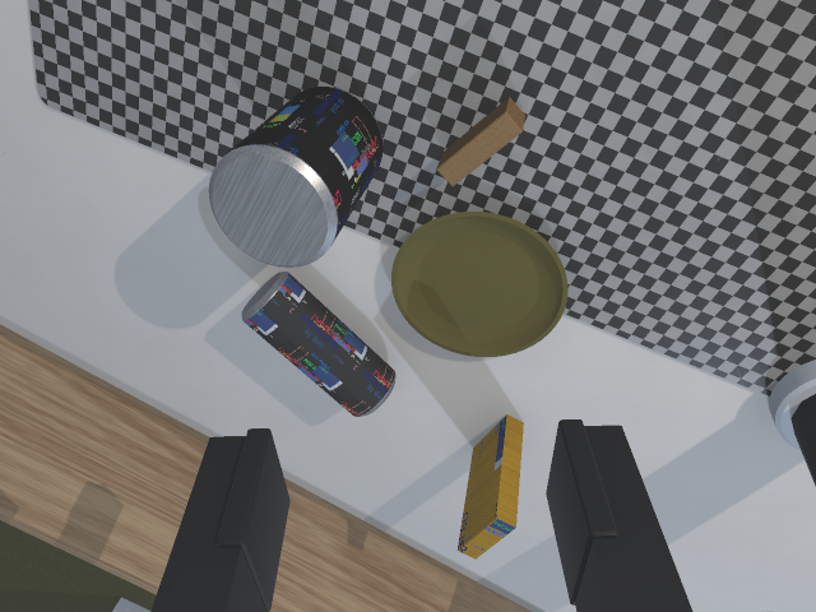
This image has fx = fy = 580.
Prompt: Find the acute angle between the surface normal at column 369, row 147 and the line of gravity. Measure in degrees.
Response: 90

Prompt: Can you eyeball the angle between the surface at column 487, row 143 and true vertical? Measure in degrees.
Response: 90

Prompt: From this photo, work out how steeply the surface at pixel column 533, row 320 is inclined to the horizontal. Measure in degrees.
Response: 20

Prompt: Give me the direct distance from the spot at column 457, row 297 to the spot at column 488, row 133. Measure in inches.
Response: 5.8

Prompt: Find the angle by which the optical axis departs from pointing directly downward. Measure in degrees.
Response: 39

